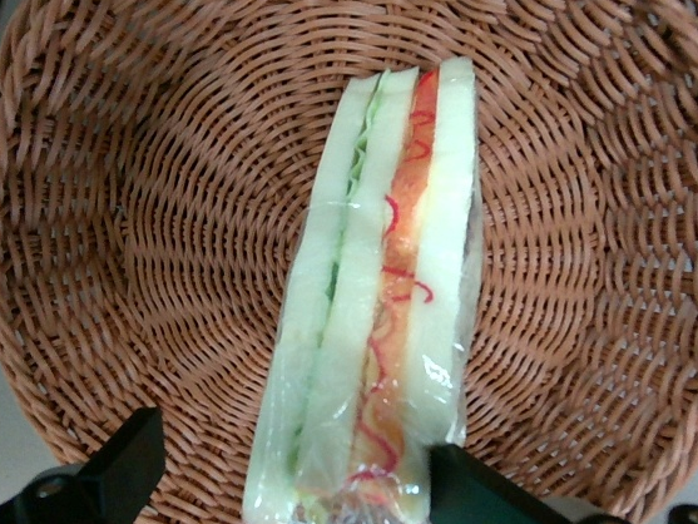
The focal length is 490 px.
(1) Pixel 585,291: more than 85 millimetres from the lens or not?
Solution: yep
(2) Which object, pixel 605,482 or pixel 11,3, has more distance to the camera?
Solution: pixel 11,3
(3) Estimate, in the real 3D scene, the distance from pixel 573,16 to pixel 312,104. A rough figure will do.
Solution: 101 millimetres
